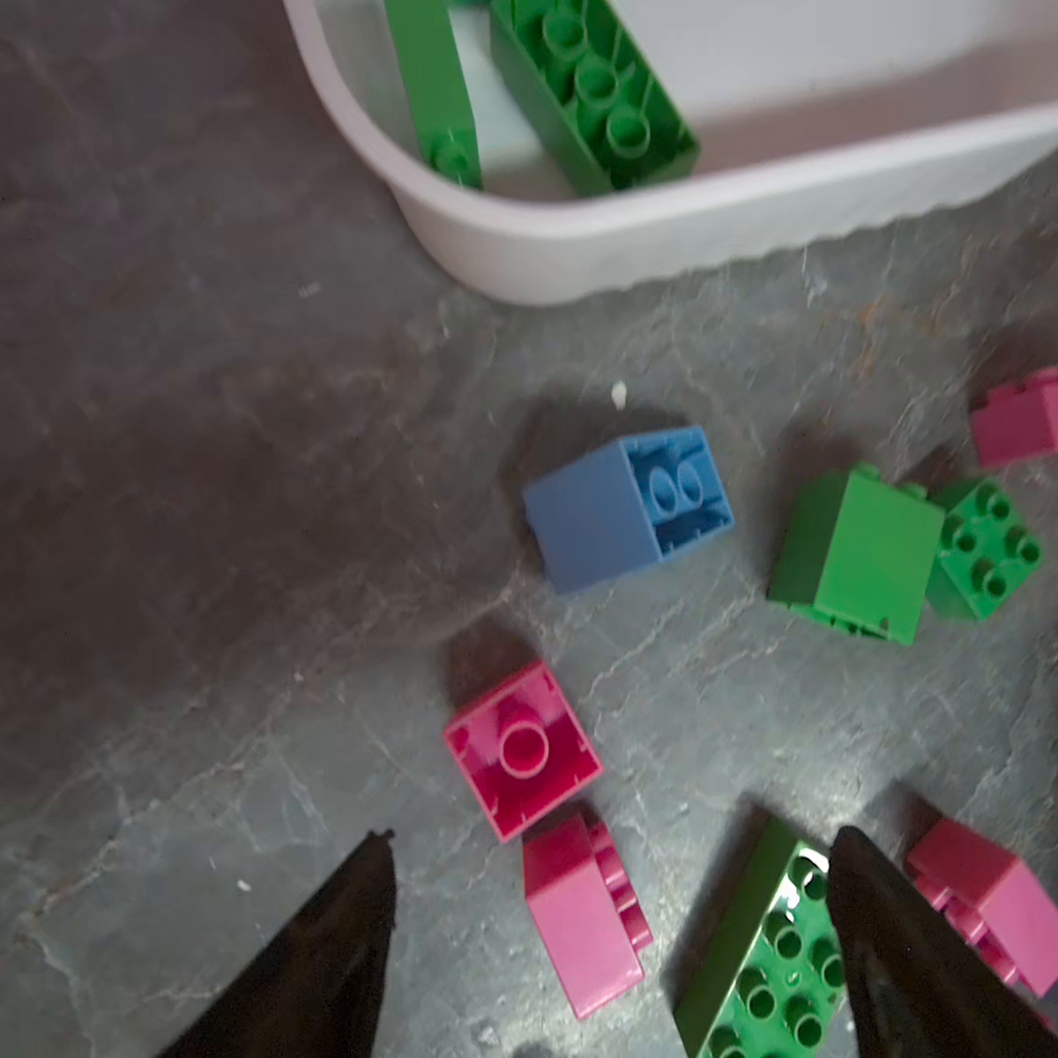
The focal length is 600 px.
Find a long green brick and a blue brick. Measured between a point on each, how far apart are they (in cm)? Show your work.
Long green brick: at (763, 953), depth ≈ 16.8 cm
Blue brick: at (624, 508), depth ≈ 15.4 cm
Offset in the image plane ≈ 12.3 cm
Depth offset = 16.8 - 15.4 = 1.4 cm
Distance = √(offset in the image plane² + depth offset²) = √(12.3² + 1.4²) = 12.4 cm
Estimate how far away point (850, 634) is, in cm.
19.9
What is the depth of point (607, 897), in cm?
15.1
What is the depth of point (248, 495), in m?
0.173
